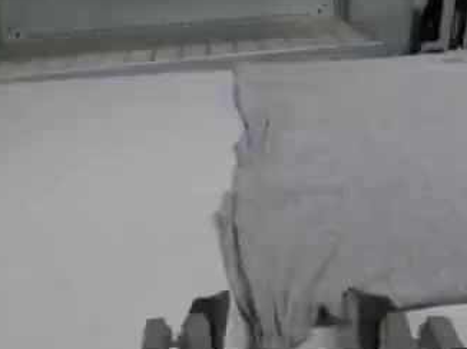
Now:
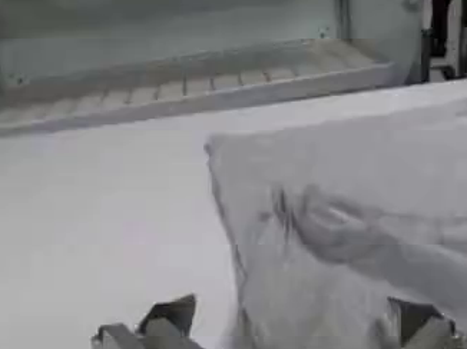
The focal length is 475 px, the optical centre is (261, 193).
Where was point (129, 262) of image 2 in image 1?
[121, 193]
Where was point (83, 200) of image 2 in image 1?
[81, 142]
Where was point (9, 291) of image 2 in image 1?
[12, 210]
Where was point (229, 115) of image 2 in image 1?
[222, 76]
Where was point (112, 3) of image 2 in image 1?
out of view
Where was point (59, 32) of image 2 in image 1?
out of view
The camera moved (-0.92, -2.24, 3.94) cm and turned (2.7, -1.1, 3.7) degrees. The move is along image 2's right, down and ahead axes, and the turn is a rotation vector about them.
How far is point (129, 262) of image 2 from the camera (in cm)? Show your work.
Match in image 1: (121, 193)
Lens distortion: small
Corrected for the turn = (121, 193) rotated by (-2.7, 1.1, -3.7) degrees = (132, 224)
Parallax in y = 224 − 262 = -38 px
Pixels from centre = 224 − 193 = 31 px
Depth = (focal length × move down − pixels from centre × move ahead) ÷ parallax = (475 × (-2.24) − 31 × 3.94) ÷ (-38) = (-1064 − 122.14) ÷ (-38) = -1186.14 ÷ (-38) = 31.2 cm
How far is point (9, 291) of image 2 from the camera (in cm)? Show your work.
Match in image 1: (12, 210)
Lens distortion: small
Corrected for the turn = (12, 210) rotated by (-2.7, 1.1, -3.7) degrees = (25, 248)
Parallax in y = 248 − 291 = -43 px
Pixels from centre = 248 − 193 = 55 px
Depth = (focal length × move down − pixels from centre × move ahead) ÷ parallax = (475 × (-2.24) − 55 × 3.94) ÷ (-43) = (-1064 − 216.7) ÷ (-43) = -1280.7 ÷ (-43) = 29.8 cm
